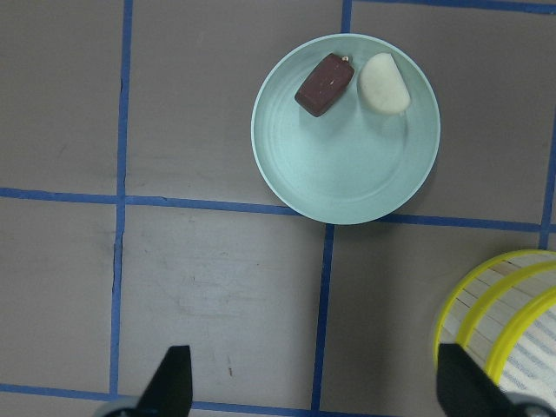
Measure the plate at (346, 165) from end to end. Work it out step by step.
Actual size ≈ 20.0 cm
Edges: (345, 34), (345, 223)
Apparent size = 223 − 34 = 189 px
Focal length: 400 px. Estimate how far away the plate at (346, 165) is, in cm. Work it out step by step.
Distance from the camera = focal length × actual size ÷ apparent size = 400 × 20.0 ÷ 189 = 42.3 cm
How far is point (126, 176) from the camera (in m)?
0.461
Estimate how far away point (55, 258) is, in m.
0.470
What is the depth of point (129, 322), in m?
0.474
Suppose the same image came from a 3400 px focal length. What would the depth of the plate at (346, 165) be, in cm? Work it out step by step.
Distance from the camera = focal length × actual size ÷ apparent size = 3400 × 20.0 ÷ 189 = 359.8 cm
